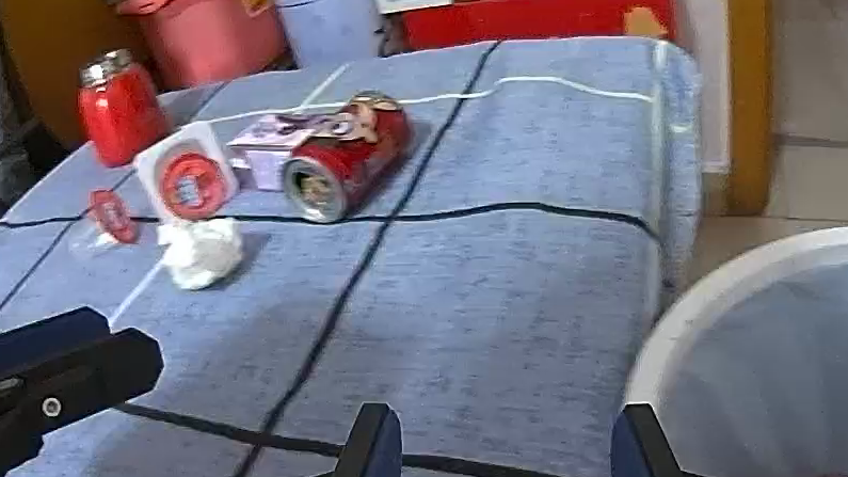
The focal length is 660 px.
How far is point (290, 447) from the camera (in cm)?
25.1
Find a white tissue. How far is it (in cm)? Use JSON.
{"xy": [206, 249], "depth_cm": 34.2}
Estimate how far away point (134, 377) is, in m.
0.161
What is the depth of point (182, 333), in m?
0.330
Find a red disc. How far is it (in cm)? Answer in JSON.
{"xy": [111, 215], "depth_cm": 41.6}
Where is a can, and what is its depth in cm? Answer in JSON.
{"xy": [342, 162], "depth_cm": 37.6}
